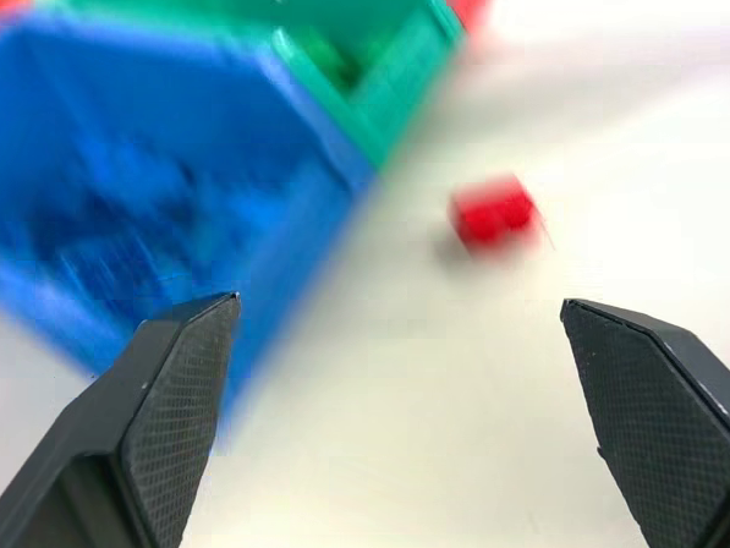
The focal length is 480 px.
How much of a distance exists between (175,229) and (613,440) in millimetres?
215

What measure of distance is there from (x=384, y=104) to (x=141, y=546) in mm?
205

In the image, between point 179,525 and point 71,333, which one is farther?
point 71,333

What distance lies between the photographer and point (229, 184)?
249 millimetres

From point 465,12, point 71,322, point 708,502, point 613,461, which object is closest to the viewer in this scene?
point 708,502

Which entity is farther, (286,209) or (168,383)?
(286,209)

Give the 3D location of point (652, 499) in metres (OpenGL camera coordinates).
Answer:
(0.043, -0.034, -0.070)

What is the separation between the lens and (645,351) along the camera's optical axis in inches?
2.91

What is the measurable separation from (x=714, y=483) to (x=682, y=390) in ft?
0.04

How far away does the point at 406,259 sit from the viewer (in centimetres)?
22.3

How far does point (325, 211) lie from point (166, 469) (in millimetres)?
144

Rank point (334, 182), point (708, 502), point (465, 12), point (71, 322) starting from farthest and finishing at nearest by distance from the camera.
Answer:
point (465, 12) → point (334, 182) → point (71, 322) → point (708, 502)

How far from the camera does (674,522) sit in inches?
2.58

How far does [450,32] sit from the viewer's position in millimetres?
264

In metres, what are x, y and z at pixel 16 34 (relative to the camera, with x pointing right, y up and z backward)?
(-0.181, 0.125, -0.252)

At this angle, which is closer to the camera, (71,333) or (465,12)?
(71,333)

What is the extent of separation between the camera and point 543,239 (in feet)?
0.72

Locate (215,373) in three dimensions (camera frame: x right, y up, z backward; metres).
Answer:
(-0.027, -0.018, -0.086)

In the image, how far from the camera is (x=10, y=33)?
251mm

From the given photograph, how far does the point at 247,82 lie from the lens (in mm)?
198

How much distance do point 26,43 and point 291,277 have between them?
20.6cm

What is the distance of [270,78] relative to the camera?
19.0 centimetres
